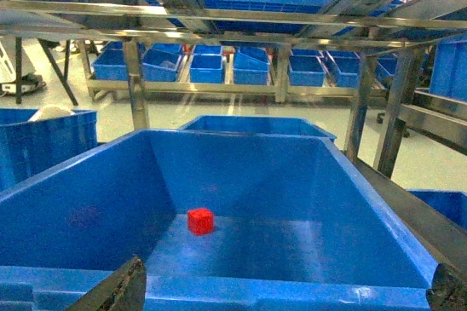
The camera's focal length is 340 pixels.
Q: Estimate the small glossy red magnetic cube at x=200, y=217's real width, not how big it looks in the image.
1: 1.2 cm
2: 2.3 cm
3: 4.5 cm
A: 3
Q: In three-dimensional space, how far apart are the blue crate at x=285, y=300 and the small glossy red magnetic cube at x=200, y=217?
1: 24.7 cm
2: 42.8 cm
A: 2
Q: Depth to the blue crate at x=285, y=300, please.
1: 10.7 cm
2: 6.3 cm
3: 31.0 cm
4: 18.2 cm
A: 4
